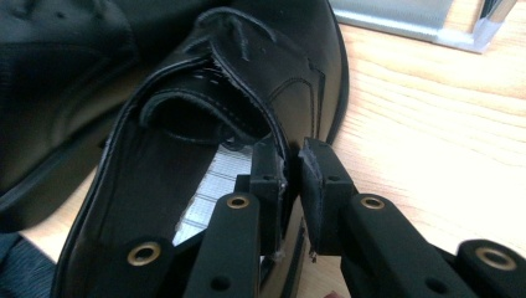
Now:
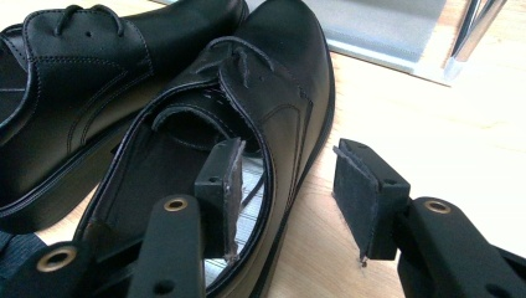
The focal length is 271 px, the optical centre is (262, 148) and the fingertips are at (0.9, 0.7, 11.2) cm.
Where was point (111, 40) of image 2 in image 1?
[87, 22]
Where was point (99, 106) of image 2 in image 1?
[80, 98]
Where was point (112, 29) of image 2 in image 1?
[88, 8]
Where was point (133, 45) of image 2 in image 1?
[113, 27]
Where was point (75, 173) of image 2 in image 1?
[59, 170]
